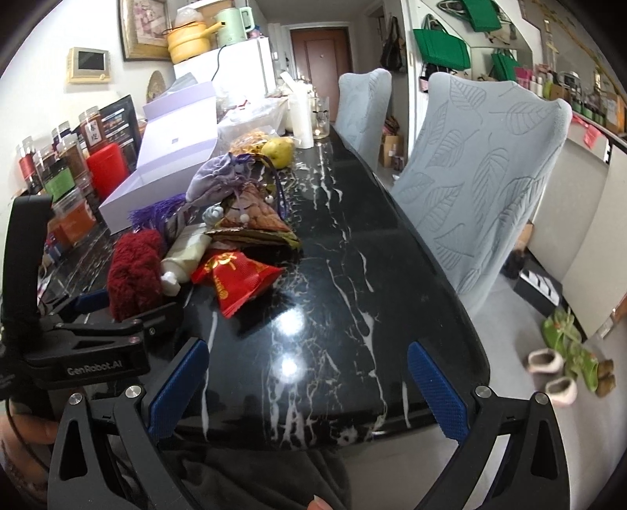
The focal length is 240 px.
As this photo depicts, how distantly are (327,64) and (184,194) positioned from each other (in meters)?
4.098

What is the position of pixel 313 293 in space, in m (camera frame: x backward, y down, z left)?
(-0.181, 0.019, -0.004)

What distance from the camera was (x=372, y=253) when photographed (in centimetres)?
20.7

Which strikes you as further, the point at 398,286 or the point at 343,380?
the point at 398,286

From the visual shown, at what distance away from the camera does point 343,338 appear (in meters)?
0.150

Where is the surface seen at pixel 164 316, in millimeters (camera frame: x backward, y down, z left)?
(-141, 33, 98)

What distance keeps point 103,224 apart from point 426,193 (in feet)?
2.426

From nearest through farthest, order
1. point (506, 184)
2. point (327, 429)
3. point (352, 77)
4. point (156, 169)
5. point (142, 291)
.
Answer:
point (327, 429), point (142, 291), point (506, 184), point (156, 169), point (352, 77)

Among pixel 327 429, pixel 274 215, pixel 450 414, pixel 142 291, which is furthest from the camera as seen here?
pixel 274 215

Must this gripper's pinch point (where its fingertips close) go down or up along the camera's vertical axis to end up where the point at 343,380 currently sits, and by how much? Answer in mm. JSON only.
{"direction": "down", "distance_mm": 29}

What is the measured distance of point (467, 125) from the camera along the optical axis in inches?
14.57

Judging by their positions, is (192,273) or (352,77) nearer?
(192,273)

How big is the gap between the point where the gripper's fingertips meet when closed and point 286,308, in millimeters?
48

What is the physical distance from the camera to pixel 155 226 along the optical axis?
0.668 feet

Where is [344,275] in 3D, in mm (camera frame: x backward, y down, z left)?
(-191, 6, -29)

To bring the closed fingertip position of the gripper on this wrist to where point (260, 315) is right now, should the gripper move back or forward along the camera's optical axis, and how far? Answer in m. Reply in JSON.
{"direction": "forward", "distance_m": 0.042}

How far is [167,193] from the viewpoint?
327mm

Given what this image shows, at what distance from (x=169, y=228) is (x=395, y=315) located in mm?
220

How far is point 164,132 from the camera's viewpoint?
0.483m

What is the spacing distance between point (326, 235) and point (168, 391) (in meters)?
0.194

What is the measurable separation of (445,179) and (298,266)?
433mm

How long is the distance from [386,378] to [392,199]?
8.77 inches

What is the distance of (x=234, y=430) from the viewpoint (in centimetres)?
11.2

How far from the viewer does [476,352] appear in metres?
0.125

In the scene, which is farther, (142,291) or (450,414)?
(142,291)

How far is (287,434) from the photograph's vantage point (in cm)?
11.1

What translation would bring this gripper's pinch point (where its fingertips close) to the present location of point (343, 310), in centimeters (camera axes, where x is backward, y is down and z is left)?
(-3.7, -0.7, -2.4)
